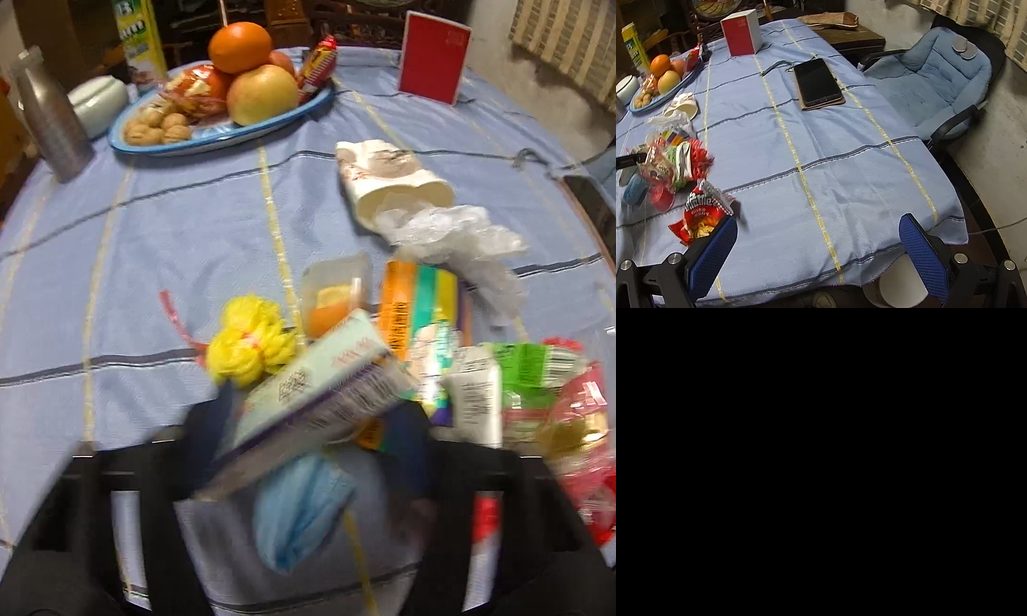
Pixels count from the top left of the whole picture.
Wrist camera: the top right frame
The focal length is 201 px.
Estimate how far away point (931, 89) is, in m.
0.85
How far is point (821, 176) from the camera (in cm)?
29.5
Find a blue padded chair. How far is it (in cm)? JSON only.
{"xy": [932, 84], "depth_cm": 84.9}
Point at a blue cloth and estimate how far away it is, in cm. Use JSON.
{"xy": [817, 140], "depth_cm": 33.5}
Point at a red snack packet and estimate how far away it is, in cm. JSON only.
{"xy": [704, 215], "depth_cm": 22.5}
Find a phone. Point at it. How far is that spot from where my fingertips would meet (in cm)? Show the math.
Where the fingertips would meet: at (821, 215), depth ≈ 12.9 cm
Phone: at (819, 83), depth ≈ 40.1 cm
Ahead = object depth - fingertip depth = 40.1 - 12.9 = 27.2 cm
Right of the fingertips ≈ 0.1 cm
Down from the fingertips ≈ -19.9 cm
Distance = √(ahead² + right² + down²) = √(27.2² + 0.1² + (-19.9)²) = 33.7 cm
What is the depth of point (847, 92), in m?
0.40
